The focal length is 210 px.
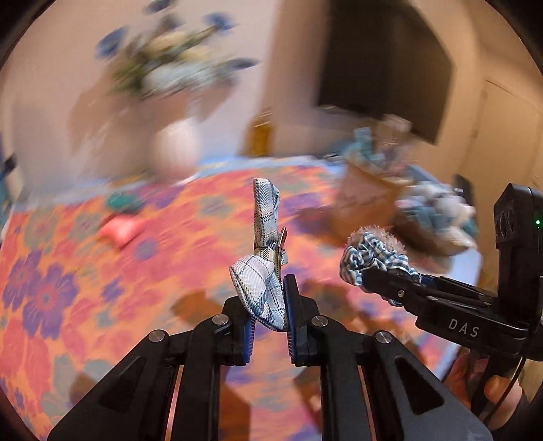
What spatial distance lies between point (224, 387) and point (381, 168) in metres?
0.29

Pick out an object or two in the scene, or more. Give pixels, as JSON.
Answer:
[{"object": "table", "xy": [68, 271]}]

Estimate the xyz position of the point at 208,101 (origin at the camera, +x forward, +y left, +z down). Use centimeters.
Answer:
(38.0, 13.2, -27.5)

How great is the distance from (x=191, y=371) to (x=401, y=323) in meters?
0.24

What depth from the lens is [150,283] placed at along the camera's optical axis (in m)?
0.19

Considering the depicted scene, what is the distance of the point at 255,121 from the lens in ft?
1.51

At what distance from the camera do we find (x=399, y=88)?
459 mm

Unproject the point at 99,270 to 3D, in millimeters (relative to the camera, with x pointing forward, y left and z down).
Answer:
(186, 206, 51)

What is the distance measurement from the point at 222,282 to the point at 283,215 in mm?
150

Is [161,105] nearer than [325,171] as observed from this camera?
Yes

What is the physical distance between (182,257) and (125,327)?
108 mm

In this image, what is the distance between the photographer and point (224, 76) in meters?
0.35

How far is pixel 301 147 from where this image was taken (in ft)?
1.90

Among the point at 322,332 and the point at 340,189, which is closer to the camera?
the point at 322,332

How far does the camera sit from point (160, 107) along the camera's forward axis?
26.4 centimetres

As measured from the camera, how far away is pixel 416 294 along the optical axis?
0.324 ft

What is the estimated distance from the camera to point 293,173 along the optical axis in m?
0.43

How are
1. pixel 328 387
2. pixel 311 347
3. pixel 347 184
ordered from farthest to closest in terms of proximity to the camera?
pixel 347 184 → pixel 311 347 → pixel 328 387
